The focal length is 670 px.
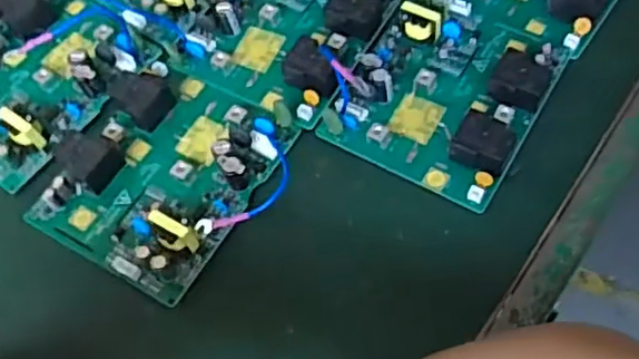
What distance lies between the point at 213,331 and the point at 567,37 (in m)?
0.28

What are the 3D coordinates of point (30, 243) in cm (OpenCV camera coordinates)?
(-17.0, 3.8, 41.4)

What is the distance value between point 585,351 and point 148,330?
22.9 cm

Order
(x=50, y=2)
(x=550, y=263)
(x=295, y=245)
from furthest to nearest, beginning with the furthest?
(x=50, y=2), (x=295, y=245), (x=550, y=263)

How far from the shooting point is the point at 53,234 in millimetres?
407

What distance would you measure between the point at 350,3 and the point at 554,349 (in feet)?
0.87

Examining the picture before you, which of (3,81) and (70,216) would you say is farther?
(3,81)

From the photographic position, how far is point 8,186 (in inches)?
16.88

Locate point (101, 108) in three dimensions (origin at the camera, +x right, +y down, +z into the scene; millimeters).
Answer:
(-139, -45, 447)

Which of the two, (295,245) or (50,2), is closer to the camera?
(295,245)

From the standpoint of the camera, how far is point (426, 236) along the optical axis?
0.38 meters

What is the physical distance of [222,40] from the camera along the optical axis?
0.46 metres

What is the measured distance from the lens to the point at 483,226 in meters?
0.38

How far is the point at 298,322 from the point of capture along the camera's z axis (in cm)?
37.1

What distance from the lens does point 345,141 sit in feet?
1.35

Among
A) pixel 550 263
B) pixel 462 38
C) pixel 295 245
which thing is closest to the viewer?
pixel 550 263

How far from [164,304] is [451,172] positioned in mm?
178

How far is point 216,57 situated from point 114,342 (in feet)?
0.61

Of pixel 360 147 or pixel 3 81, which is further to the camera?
pixel 3 81

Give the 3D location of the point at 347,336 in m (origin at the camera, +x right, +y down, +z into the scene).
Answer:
(0.016, 0.085, 0.364)

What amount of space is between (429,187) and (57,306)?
0.722ft

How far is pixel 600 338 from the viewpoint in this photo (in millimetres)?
262

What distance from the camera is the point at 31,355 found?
14.74 inches
